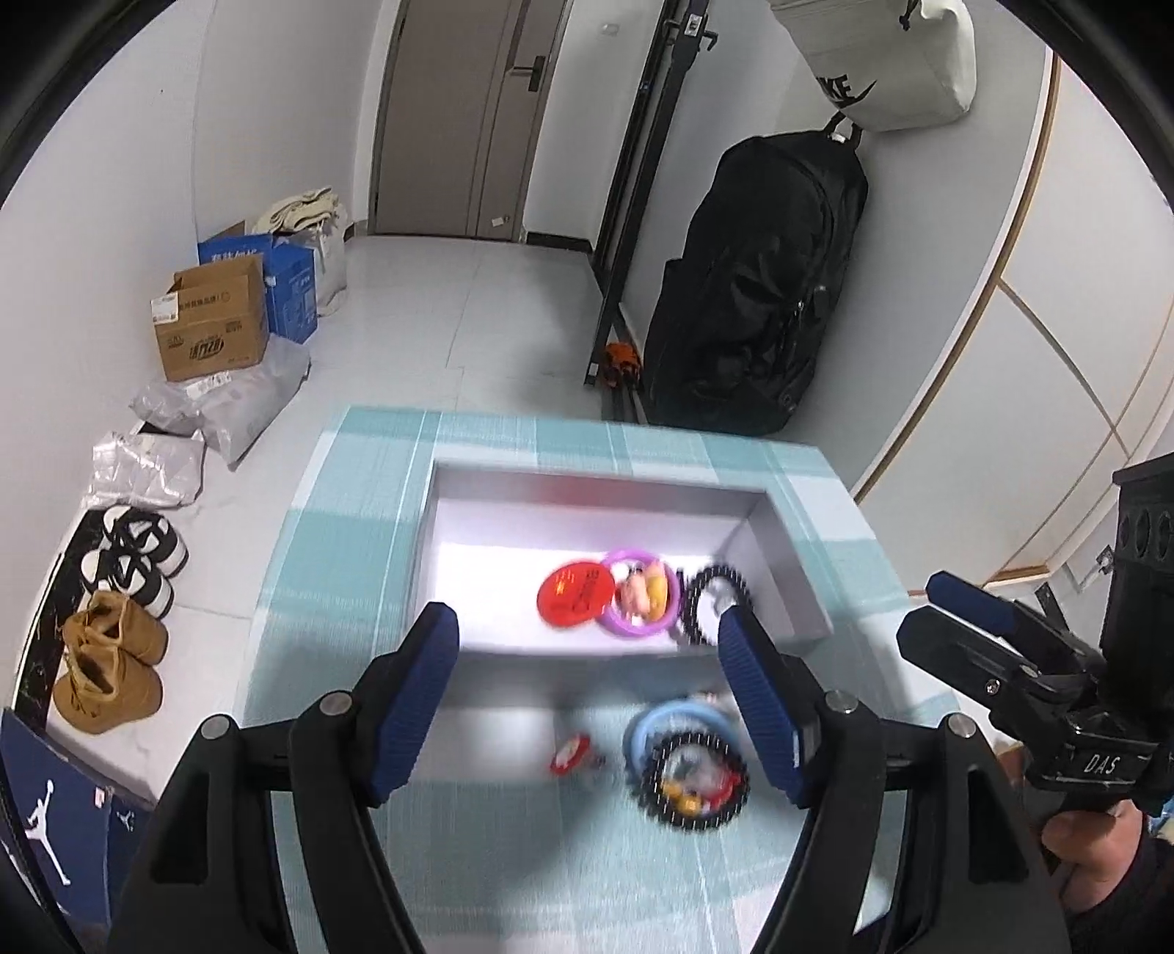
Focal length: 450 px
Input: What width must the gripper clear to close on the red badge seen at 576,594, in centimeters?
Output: approximately 4.2 centimeters
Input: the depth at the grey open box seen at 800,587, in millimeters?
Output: approximately 206 millimeters
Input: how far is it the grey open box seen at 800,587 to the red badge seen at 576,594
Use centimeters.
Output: approximately 11.4 centimeters
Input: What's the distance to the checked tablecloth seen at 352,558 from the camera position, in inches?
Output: approximately 8.8 inches
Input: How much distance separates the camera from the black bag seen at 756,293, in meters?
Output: approximately 0.437 meters
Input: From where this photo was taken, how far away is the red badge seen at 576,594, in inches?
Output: approximately 8.9 inches
